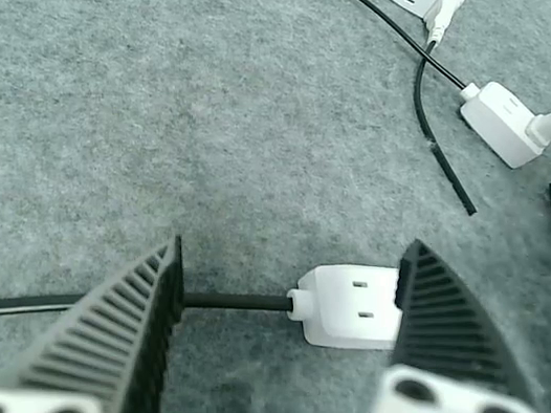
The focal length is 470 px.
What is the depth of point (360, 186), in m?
0.239
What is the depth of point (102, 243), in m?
0.182
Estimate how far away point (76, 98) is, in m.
0.213
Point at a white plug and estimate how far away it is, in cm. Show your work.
Location: (345, 308)
Edges: (344, 265), (344, 347)
Size in pixels = 347 − 265 = 82 px
Physical size ≈ 3.1 cm
Depth = focal length × physical size ÷ size in pixels = 470 × 3.1 ÷ 82 = 17.8 cm
